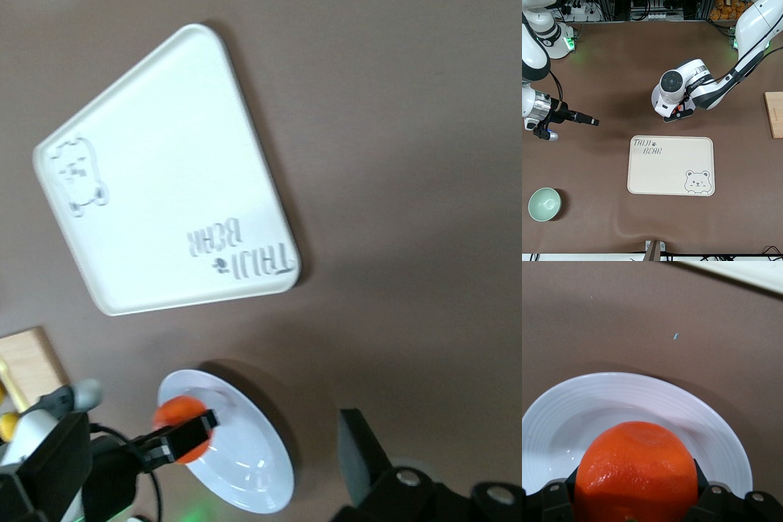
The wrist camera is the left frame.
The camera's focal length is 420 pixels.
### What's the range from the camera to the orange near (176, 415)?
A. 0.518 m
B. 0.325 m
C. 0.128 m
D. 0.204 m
A

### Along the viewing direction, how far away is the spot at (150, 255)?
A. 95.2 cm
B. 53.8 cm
B

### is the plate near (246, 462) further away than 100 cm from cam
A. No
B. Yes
A

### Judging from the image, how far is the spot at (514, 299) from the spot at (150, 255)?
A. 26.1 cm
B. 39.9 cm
B

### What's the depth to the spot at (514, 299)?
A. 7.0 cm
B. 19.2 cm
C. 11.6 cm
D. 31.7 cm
D

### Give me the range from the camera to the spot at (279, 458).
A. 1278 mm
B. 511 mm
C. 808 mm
B

